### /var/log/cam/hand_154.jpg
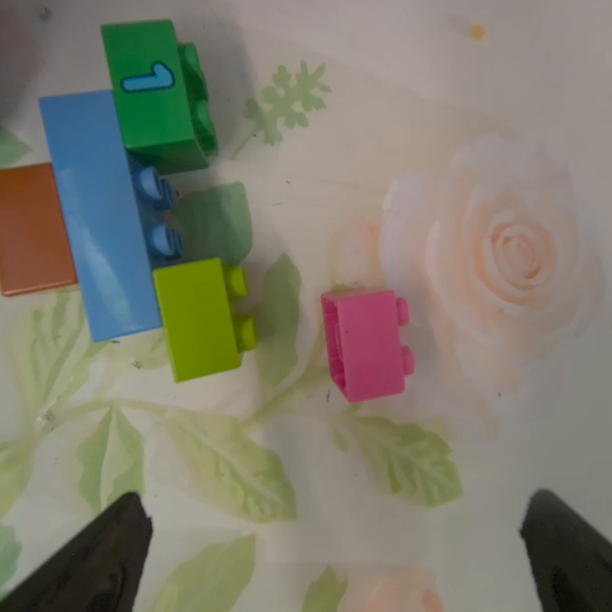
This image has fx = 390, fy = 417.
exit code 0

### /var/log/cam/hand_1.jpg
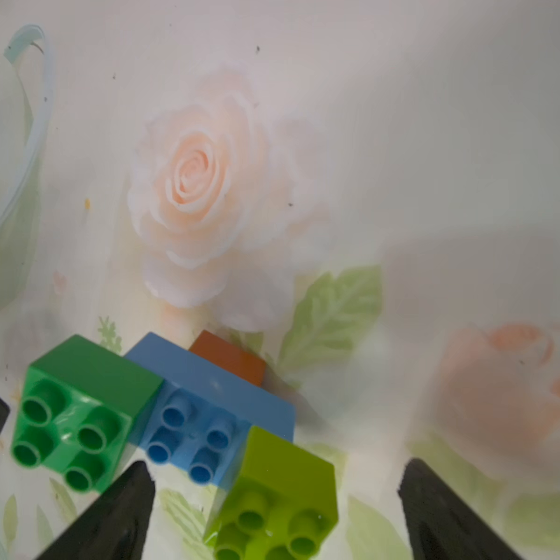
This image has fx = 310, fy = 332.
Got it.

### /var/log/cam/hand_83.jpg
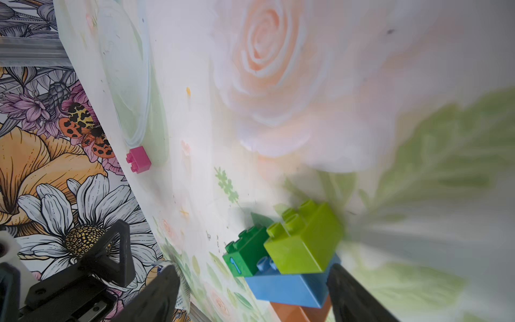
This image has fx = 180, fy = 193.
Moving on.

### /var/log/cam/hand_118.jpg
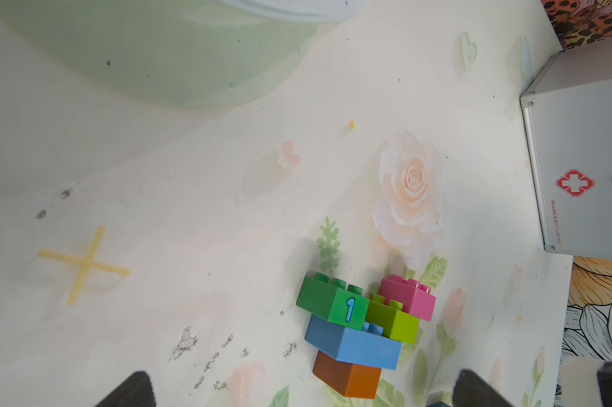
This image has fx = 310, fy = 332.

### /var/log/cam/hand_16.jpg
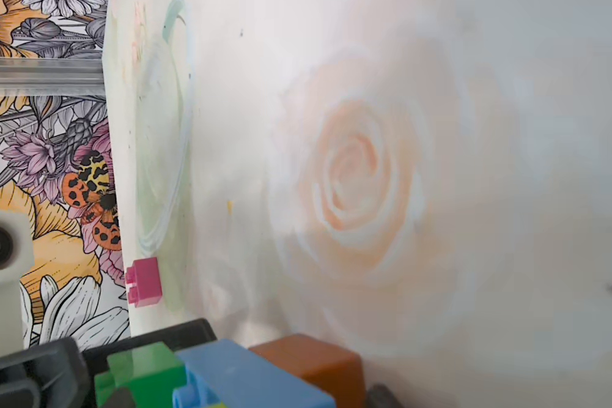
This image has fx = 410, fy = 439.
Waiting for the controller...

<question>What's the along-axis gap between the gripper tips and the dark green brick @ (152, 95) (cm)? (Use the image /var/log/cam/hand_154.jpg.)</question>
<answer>6.1</answer>
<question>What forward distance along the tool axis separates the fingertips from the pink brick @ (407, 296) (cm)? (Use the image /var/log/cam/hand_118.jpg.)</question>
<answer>12.3</answer>
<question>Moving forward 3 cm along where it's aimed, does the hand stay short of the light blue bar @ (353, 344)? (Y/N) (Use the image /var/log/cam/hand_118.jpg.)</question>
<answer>Y</answer>
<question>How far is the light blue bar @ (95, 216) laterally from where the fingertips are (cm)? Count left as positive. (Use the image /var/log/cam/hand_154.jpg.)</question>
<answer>6.9</answer>
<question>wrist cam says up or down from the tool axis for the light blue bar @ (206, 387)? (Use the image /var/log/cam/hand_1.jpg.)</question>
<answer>up</answer>
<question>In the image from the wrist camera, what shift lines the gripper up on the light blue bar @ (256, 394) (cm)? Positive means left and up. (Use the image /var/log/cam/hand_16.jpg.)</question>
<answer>[-0.1, 0.4]</answer>
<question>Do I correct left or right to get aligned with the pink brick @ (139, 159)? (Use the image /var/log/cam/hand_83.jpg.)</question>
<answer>left</answer>
